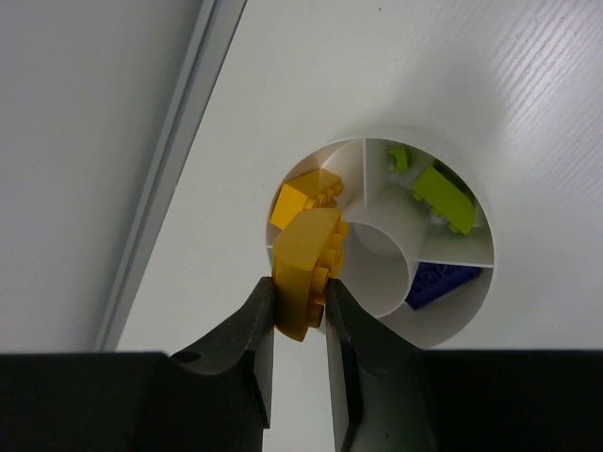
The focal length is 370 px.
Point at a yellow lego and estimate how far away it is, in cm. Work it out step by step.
Location: (308, 249)
Endpoints: (272, 268), (335, 277)
Span in pixels = √((335 − 272)² + (277 − 268)²) = 64 px
Physical span ≈ 2.5 cm
Depth = focal length × physical span ÷ span in pixels = 370 × 2.5 ÷ 64 = 14.5 cm
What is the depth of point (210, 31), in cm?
33.9
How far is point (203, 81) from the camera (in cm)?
35.4
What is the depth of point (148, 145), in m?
0.41
